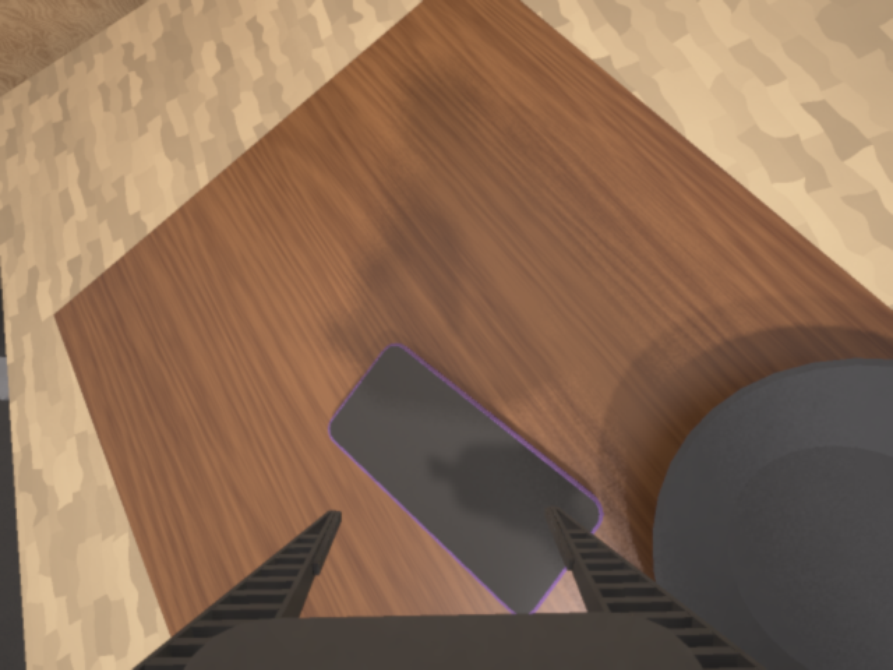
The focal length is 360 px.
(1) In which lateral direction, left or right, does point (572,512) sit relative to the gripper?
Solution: right
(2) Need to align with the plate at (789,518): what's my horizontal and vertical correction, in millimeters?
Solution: right: 158mm and down: 21mm
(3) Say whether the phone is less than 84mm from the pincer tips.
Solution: yep
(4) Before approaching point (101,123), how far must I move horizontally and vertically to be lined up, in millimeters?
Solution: left: 311mm and up: 223mm
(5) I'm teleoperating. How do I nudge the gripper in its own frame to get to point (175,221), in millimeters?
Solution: left: 212mm, up: 129mm and forward: 174mm
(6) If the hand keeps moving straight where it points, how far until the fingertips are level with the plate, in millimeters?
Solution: 24mm
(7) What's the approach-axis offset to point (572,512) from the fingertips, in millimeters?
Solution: 39mm
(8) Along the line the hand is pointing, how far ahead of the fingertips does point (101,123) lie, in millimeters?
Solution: 234mm
